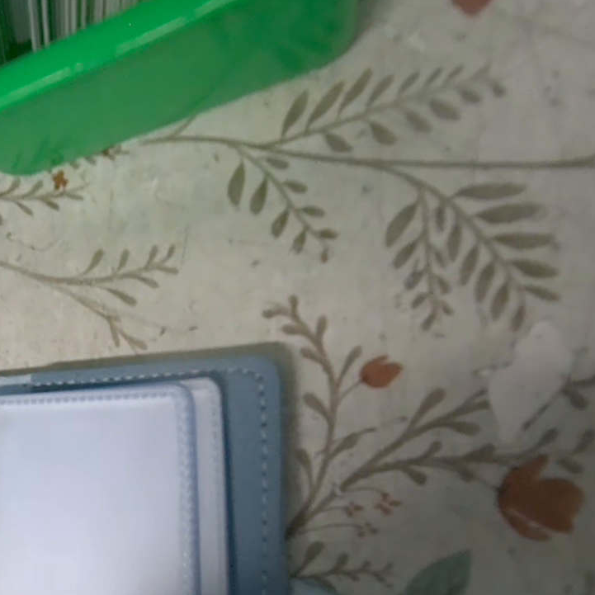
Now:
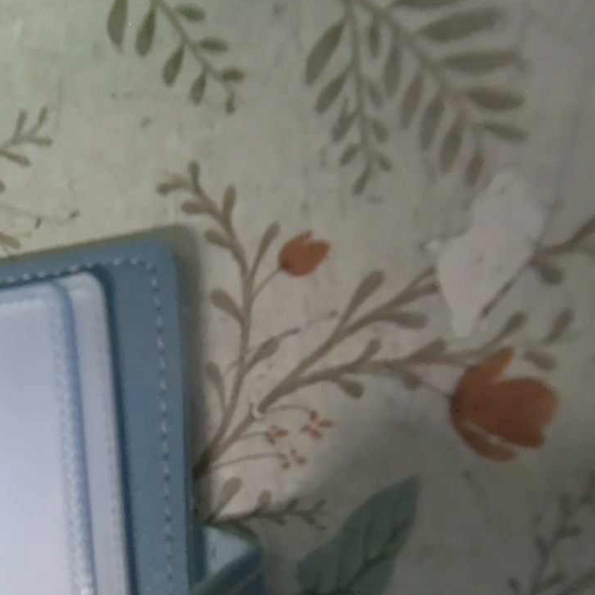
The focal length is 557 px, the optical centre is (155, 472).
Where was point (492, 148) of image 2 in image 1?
[532, 304]
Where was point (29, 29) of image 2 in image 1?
[164, 186]
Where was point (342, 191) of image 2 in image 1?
[412, 327]
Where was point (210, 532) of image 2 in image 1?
[296, 584]
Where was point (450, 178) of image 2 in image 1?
[499, 324]
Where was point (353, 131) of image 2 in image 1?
[422, 283]
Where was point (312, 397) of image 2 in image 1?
[384, 482]
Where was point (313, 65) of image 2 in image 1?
[391, 232]
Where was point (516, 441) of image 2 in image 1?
[550, 527]
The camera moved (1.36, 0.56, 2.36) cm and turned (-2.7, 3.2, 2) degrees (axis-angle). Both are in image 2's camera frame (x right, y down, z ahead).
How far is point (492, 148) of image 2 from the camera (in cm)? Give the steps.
In image 1: (532, 304)
Lens distortion: small, but non-square pixels can throw off triangulation
Depth by eye ≈ 6.9 cm
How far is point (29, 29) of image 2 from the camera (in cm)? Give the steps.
In image 1: (164, 186)
Lens distortion: small, but non-square pixels can throw off triangulation
Depth by eye ≈ 8.9 cm
